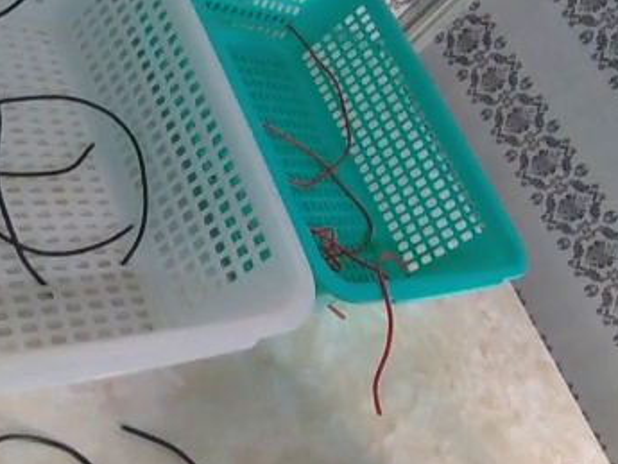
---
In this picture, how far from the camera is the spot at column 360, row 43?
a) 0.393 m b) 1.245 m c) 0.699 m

c

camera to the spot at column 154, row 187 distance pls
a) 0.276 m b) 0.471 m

b

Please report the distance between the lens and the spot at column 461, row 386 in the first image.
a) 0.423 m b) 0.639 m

b

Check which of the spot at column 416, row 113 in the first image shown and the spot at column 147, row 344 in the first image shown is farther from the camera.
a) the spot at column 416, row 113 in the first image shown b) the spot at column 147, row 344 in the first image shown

a

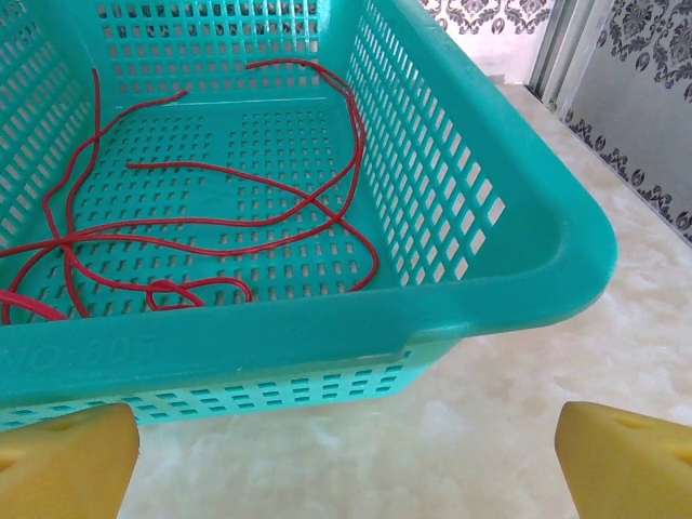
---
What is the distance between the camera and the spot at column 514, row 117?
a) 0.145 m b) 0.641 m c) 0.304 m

a

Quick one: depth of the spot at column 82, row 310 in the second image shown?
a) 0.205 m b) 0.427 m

a

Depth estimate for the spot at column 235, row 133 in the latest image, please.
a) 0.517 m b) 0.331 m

b

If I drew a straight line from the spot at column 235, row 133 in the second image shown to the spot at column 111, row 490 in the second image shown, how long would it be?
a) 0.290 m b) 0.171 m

a

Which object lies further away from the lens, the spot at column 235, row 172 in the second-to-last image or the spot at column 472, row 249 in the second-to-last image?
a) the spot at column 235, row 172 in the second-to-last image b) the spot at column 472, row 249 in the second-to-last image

b

